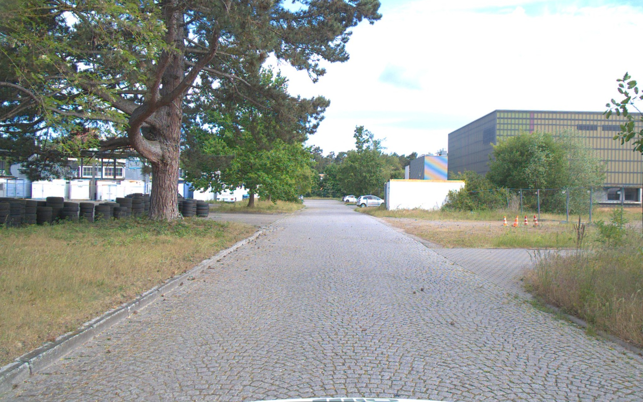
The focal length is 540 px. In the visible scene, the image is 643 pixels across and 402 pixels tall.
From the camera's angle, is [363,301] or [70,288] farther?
[363,301]

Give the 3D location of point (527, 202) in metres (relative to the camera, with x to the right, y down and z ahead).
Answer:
(15.89, 0.36, 42.87)

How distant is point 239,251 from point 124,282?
675 cm

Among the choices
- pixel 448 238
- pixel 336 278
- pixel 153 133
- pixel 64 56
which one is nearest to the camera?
pixel 64 56

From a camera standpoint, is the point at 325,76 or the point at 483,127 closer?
the point at 325,76

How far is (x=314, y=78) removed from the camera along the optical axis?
65.8 ft

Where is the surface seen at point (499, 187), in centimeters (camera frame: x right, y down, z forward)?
(1435, -81, 4496)

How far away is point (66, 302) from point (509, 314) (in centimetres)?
579

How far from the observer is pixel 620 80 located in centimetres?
723

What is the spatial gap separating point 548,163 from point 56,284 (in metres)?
41.0

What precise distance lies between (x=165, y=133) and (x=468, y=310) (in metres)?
14.0

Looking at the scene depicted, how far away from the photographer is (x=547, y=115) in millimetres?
58053

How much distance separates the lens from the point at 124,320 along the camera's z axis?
677 centimetres

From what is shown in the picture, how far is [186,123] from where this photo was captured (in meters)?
23.4

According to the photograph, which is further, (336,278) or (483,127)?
(483,127)

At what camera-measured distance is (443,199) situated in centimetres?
4395

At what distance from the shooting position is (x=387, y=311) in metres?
7.37

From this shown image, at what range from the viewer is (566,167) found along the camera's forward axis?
45547mm

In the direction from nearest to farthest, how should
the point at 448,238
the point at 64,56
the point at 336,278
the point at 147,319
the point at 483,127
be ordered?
the point at 147,319 → the point at 64,56 → the point at 336,278 → the point at 448,238 → the point at 483,127

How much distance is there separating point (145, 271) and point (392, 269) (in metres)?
5.04

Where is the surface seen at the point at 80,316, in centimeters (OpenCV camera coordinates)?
(-284, 131, 623)

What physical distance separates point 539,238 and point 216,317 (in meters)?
16.1

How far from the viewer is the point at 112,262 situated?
30.6 ft
